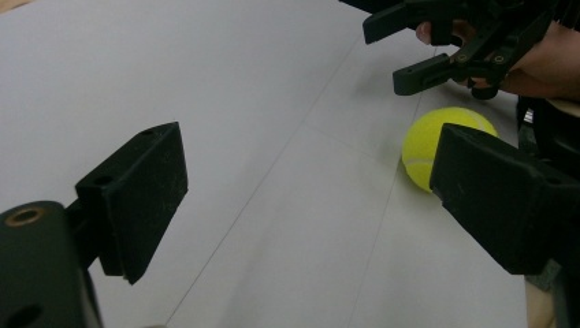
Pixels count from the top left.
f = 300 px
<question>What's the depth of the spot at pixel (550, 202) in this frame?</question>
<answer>6.4 centimeters.</answer>
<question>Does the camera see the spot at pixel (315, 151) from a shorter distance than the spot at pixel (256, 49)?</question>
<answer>Yes.</answer>
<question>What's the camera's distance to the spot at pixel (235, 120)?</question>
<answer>25.2 centimeters.</answer>
